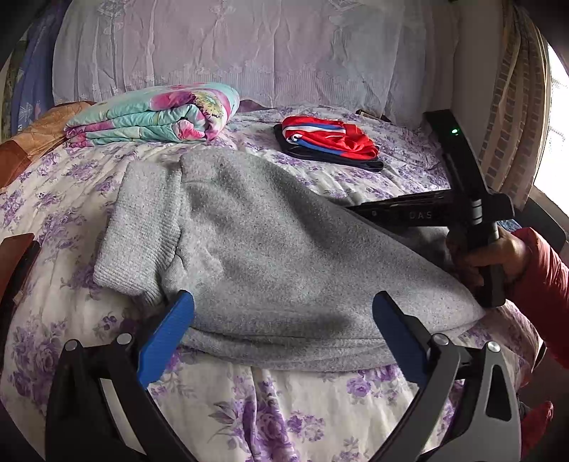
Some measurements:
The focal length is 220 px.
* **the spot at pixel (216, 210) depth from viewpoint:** 141 millimetres
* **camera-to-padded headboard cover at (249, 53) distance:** 591 millimetres
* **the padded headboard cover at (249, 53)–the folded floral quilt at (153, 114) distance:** 489 millimetres
